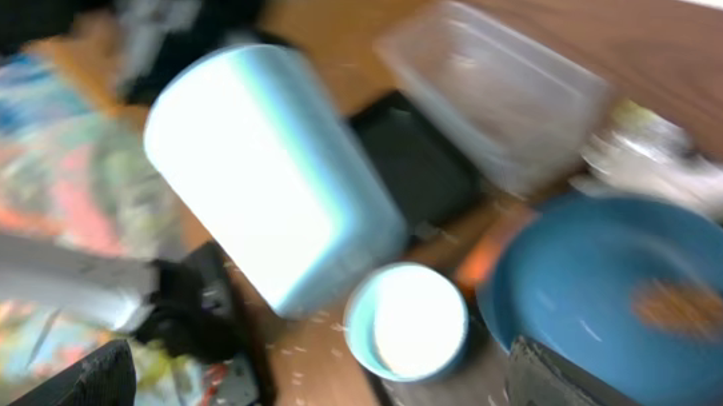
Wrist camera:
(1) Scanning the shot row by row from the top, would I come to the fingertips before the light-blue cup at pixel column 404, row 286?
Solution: No.
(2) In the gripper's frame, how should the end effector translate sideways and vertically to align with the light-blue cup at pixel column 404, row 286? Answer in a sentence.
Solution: In the gripper's own frame, pointing the fingers straight at the light-blue cup at pixel column 404, row 286 calls for a shift of 8.5 centimeters to the right and 19.5 centimeters down.
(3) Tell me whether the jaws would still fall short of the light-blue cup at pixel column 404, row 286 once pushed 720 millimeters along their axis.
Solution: No
